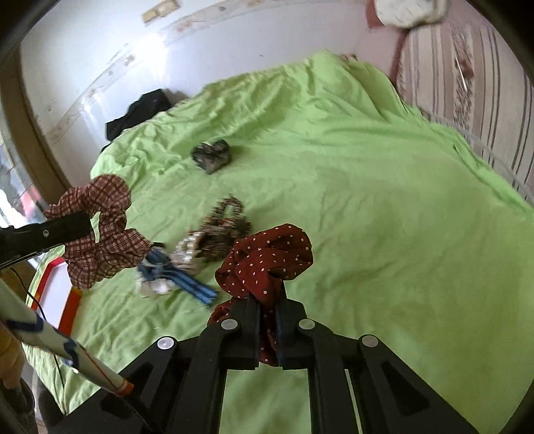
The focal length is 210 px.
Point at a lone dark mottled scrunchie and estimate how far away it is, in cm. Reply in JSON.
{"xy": [212, 155], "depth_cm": 43.3}
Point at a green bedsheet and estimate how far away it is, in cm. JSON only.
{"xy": [367, 187], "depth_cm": 26.0}
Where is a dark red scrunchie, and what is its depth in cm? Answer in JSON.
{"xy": [267, 257], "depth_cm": 11.2}
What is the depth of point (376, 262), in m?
0.184
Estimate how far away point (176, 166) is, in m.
0.509
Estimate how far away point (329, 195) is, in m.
0.276
